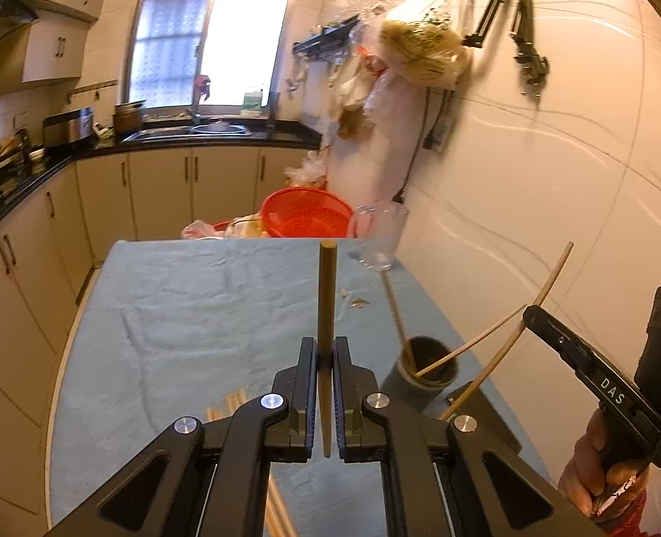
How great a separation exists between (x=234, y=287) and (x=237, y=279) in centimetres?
2.8

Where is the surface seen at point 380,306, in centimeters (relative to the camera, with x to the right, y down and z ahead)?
(9.9, 7.4, 54.5)

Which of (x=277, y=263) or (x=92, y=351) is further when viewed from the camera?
(x=277, y=263)

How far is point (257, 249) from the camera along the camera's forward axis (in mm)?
618

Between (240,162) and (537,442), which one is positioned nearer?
(537,442)

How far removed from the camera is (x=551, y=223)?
1.341ft

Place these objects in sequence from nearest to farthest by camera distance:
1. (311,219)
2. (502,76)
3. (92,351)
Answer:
(92,351) → (502,76) → (311,219)

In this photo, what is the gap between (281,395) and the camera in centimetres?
8.0

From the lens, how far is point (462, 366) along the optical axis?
44.5 centimetres

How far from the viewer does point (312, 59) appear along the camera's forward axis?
1.416 meters

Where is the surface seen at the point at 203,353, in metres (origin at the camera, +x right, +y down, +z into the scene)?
(-0.186, 0.124, 0.368)

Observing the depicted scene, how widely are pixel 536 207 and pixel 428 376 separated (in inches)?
15.52

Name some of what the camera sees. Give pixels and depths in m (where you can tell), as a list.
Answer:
- dark grey holder cup [428, 371]: 0.343 m
- wooden chopstick [326, 297]: 0.100 m
- red colander [307, 213]: 1.107 m
- dark flat lid [487, 421]
- glass pitcher [380, 238]
- tiled wall [533, 197]: 0.440 m

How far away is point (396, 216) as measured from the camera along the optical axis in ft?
1.902

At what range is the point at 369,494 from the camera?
24.8cm

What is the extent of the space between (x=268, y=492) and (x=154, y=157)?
1509 millimetres

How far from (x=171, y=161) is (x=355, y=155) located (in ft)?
3.099

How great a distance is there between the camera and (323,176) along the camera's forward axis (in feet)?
4.458
